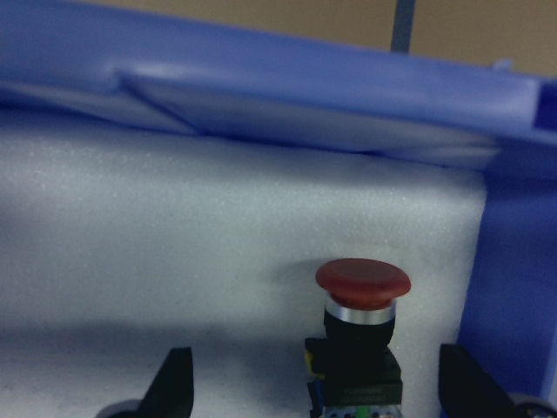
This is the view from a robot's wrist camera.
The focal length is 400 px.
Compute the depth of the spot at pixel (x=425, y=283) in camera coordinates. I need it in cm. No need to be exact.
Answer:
19 cm.
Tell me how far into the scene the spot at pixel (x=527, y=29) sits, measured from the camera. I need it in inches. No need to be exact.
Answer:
The camera is 8 in from the spot at pixel (x=527, y=29).
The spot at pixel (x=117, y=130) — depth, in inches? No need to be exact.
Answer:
I'd estimate 7 in.
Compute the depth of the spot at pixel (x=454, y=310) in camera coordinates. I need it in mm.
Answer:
Estimated at 198 mm.
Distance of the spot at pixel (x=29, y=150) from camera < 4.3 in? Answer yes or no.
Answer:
no
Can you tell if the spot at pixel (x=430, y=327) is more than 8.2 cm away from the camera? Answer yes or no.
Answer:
yes
